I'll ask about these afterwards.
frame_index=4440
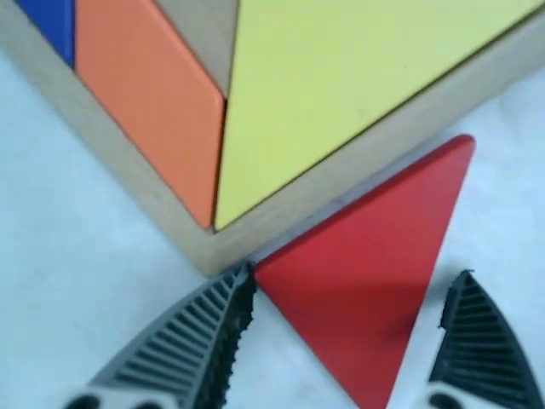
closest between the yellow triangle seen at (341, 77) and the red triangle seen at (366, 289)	The yellow triangle
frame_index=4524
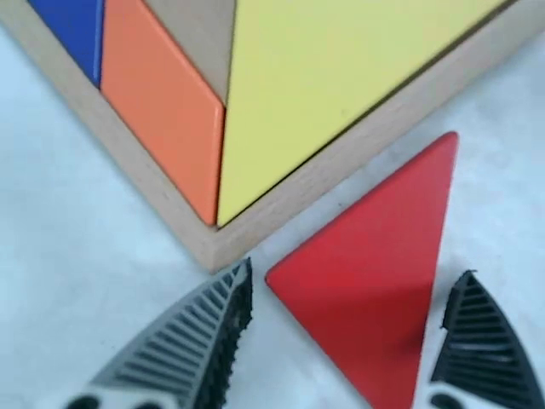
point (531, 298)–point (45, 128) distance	16 cm
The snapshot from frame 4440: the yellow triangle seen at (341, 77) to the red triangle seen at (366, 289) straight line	6 cm
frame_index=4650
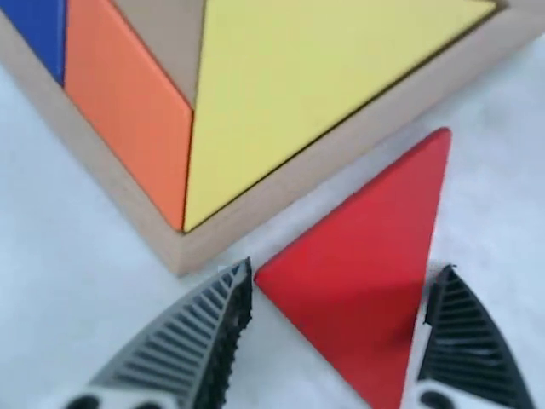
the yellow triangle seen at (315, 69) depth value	11 cm
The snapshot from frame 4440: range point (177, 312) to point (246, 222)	3 cm
